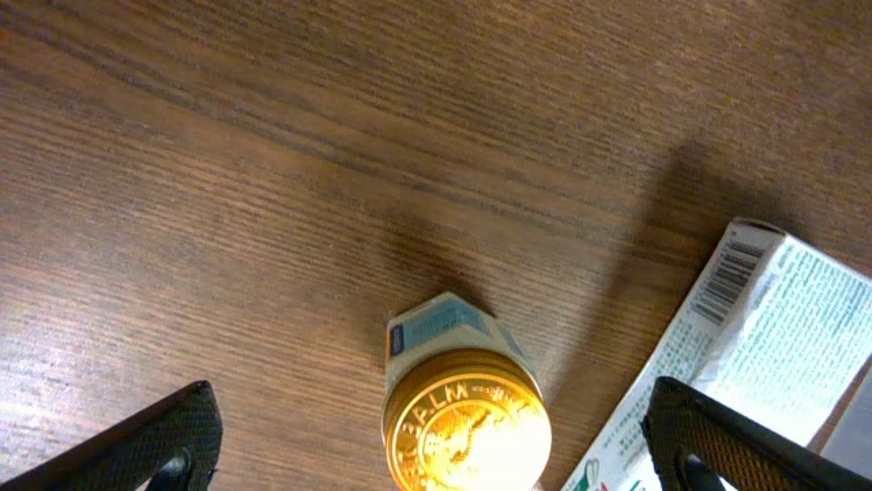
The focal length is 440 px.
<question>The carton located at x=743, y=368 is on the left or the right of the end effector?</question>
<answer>Right</answer>
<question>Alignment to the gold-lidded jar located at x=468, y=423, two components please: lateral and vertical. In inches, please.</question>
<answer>Right: 0.3 inches, down: 0.2 inches</answer>
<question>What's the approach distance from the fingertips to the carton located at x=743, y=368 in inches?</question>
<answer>1.1 inches</answer>
